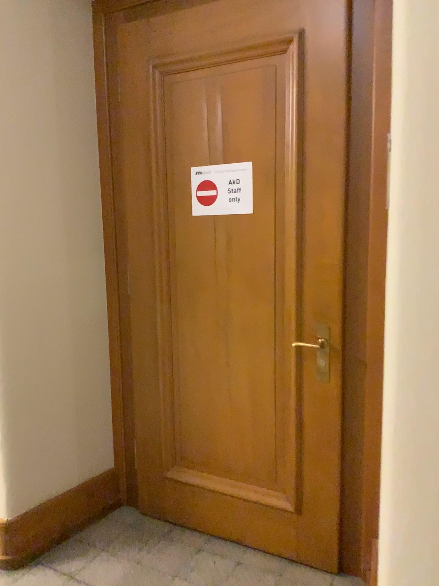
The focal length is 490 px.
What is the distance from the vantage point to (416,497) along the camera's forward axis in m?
1.30

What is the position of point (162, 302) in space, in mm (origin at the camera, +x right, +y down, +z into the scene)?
(-266, 74, 2291)

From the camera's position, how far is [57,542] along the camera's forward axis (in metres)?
2.29

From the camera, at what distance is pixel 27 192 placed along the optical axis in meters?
2.09

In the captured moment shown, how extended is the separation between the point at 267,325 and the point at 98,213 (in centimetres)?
102

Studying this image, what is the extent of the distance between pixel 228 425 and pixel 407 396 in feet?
3.63

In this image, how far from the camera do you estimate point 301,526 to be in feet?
6.95

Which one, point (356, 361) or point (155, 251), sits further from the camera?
point (155, 251)

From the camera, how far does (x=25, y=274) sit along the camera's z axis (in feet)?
6.93

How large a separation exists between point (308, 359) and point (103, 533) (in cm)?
135

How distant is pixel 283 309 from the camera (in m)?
2.00

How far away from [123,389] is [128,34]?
5.68ft

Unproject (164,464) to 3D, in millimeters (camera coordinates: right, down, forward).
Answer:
(-270, 890, 2426)

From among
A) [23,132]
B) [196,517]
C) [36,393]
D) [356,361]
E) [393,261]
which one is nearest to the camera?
[393,261]

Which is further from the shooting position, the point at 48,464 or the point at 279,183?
the point at 48,464

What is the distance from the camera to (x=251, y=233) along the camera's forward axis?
2.05 metres

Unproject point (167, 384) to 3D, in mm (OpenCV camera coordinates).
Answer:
(-250, 473, 2344)

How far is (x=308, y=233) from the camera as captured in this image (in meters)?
1.93

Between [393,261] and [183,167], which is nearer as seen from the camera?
[393,261]

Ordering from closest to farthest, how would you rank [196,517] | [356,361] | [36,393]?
1. [356,361]
2. [36,393]
3. [196,517]

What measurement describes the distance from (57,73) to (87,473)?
1.94m

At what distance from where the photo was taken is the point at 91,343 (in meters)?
2.44

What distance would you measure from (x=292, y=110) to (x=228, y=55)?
1.23 feet
